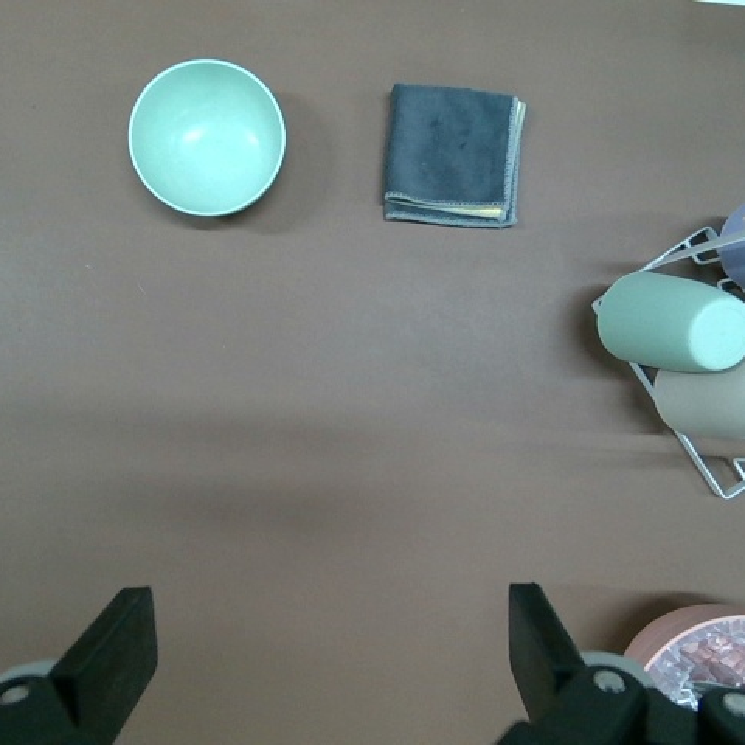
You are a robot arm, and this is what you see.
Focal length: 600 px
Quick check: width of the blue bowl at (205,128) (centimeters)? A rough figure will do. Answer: Probably around 13 cm.
